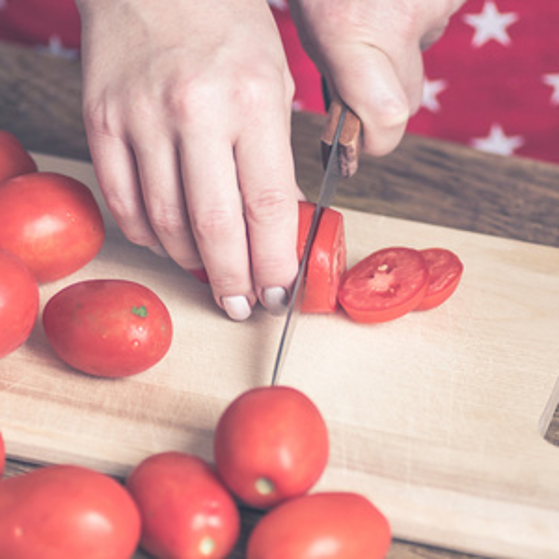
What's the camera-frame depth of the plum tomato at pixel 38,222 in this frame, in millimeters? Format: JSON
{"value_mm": 680}
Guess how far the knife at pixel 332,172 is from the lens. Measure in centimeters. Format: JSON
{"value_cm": 68.7}
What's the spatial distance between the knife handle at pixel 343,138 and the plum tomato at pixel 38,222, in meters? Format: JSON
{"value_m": 0.131}
